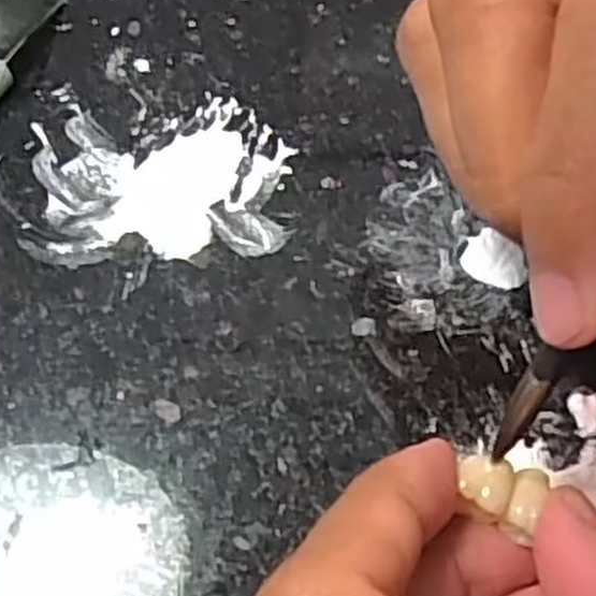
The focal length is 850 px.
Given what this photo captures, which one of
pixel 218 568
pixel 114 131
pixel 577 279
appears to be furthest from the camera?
pixel 114 131

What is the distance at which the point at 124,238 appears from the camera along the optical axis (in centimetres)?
18.0

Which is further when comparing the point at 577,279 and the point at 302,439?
the point at 302,439

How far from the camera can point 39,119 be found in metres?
0.194

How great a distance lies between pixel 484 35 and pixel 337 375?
70 millimetres

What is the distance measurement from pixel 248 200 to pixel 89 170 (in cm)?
3.6

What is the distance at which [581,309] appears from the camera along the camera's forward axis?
11.6 cm

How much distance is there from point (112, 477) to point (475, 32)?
97 mm

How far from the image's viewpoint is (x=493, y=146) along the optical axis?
0.125m

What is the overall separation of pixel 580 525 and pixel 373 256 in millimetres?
74

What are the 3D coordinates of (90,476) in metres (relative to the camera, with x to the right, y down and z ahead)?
(-0.039, 0.033, 0.154)

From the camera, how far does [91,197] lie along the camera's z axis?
184 millimetres

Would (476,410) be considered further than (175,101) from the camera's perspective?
No

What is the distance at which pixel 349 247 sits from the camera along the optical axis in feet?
0.593

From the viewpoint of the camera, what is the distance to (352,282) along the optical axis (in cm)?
17.7

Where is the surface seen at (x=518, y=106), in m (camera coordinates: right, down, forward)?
(0.030, -0.026, 0.122)

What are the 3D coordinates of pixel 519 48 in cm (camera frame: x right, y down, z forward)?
(3.0, -3.3, 12.0)

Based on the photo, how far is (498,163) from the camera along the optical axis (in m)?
0.125

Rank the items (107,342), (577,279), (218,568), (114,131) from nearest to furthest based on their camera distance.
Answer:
(577,279)
(218,568)
(107,342)
(114,131)

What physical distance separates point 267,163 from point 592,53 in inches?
3.57

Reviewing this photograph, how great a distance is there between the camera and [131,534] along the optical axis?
0.150 meters

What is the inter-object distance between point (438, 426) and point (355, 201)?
53 millimetres
